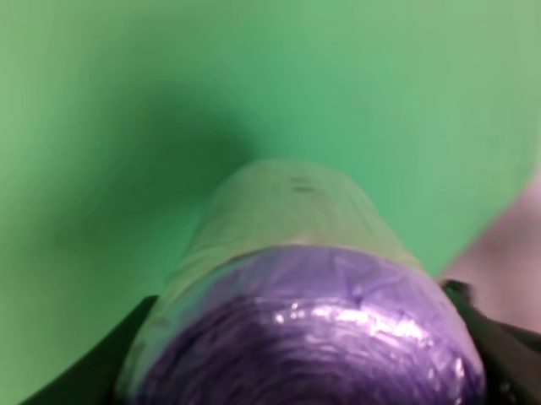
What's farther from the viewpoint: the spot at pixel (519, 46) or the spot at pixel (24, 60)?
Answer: the spot at pixel (519, 46)
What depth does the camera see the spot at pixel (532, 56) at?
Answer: 60.2 cm
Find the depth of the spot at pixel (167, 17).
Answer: 28.1 cm
